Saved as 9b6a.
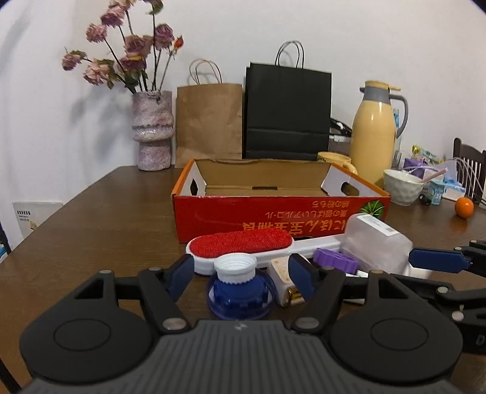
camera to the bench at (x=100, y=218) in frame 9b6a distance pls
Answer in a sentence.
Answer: The scene depth at the bench at (x=100, y=218) in frame 9b6a is 353 mm.
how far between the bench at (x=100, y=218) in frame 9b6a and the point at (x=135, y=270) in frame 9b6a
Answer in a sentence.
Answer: In the real scene, the bench at (x=100, y=218) in frame 9b6a and the point at (x=135, y=270) in frame 9b6a are separated by 179 mm, point to point.
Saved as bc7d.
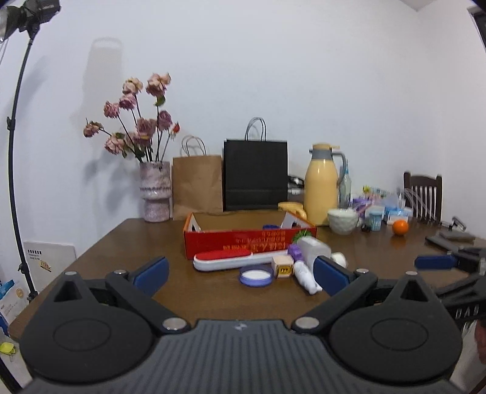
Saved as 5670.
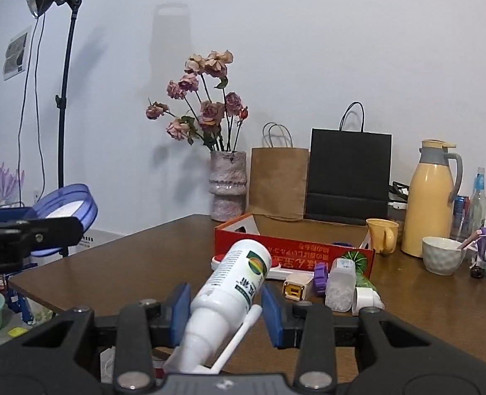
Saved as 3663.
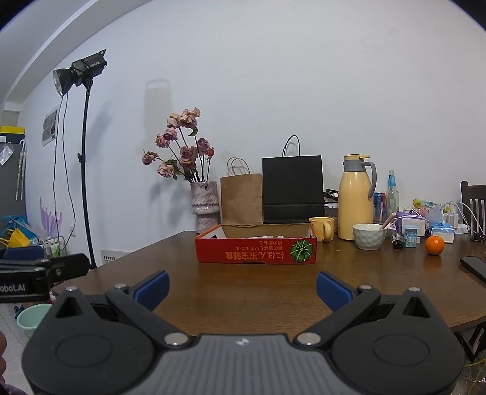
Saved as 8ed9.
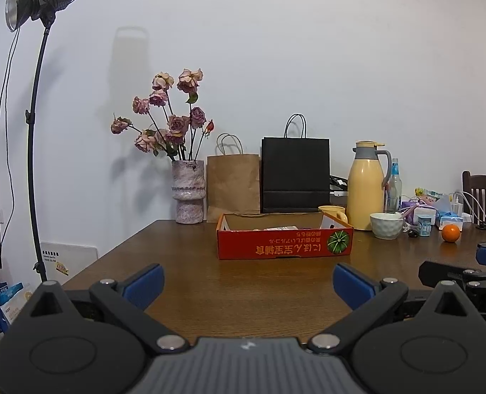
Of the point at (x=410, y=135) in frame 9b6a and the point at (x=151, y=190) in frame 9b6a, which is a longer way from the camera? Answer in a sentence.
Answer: Between the point at (x=410, y=135) in frame 9b6a and the point at (x=151, y=190) in frame 9b6a, the greater distance from the camera belongs to the point at (x=410, y=135) in frame 9b6a.
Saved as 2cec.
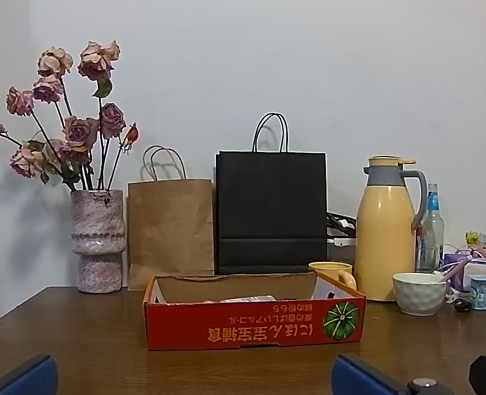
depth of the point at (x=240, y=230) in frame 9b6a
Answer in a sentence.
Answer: The camera sees the point at (x=240, y=230) in frame 9b6a at a depth of 297 mm.
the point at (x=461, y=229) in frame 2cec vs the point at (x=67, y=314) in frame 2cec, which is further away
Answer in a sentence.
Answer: Of the point at (x=461, y=229) in frame 2cec and the point at (x=67, y=314) in frame 2cec, the one with the larger depth is the point at (x=461, y=229) in frame 2cec.
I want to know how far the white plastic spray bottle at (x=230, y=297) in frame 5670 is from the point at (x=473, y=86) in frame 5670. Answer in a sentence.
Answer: The distance separating the white plastic spray bottle at (x=230, y=297) in frame 5670 and the point at (x=473, y=86) in frame 5670 is roughly 1122 mm.
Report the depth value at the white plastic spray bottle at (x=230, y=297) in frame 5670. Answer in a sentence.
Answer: The white plastic spray bottle at (x=230, y=297) in frame 5670 lies at roughly 134 mm from the camera.
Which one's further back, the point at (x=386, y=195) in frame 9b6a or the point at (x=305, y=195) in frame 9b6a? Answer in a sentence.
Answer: Seen from the camera, of the point at (x=386, y=195) in frame 9b6a and the point at (x=305, y=195) in frame 9b6a the further one is the point at (x=305, y=195) in frame 9b6a.
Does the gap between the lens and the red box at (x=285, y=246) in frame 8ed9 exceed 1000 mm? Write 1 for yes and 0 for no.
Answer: 0
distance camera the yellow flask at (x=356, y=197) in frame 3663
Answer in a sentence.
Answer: From the look of it, the yellow flask at (x=356, y=197) in frame 3663 is 721 mm from the camera.
